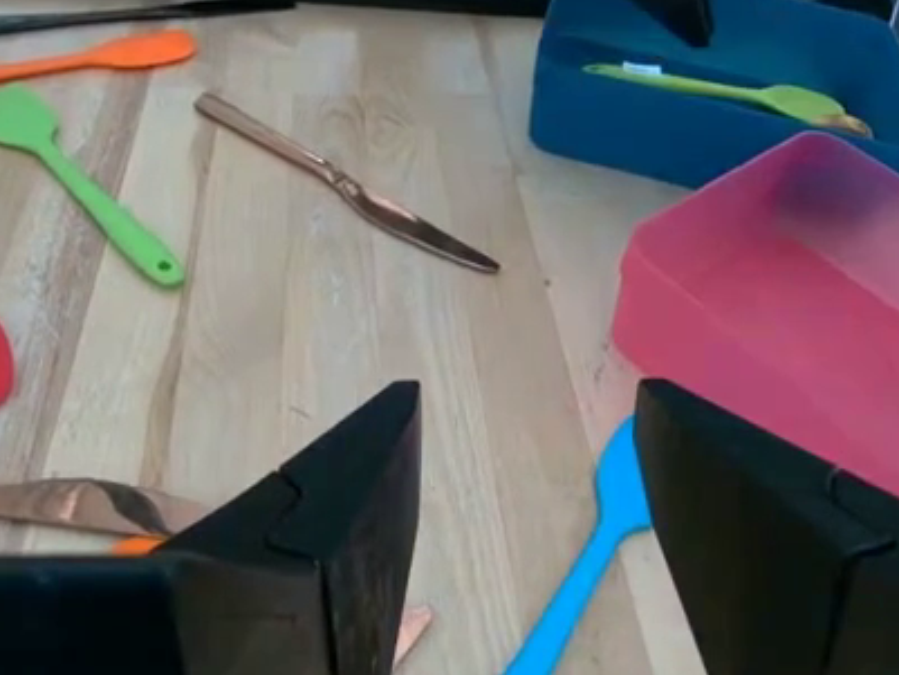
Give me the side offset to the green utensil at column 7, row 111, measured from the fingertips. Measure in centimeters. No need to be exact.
Something like 28 centimeters to the left.

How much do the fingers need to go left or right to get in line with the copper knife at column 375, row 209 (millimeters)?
Maybe 58 millimeters to the left.

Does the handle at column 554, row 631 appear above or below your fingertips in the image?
In the image, the handle at column 554, row 631 is below the fingertips.

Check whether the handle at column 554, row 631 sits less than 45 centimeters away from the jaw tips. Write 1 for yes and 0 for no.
1

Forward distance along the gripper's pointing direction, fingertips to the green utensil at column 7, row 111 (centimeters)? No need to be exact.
35 centimeters.

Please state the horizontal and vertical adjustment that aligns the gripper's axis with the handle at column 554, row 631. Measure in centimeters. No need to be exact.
To line the gripper up with the handle at column 554, row 631 in its own frame, it should move 3 centimeters to the right and 16 centimeters down.

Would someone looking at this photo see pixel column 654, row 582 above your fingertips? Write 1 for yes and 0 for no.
0.

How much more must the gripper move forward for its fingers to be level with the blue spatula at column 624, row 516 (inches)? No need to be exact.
Approx. 6 inches.

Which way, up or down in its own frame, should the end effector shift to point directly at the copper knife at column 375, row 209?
The gripper should go down.

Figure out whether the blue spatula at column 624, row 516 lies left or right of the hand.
Right!

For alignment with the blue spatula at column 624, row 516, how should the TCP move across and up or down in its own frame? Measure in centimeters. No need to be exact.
It's 6 centimeters to the right and 15 centimeters down.

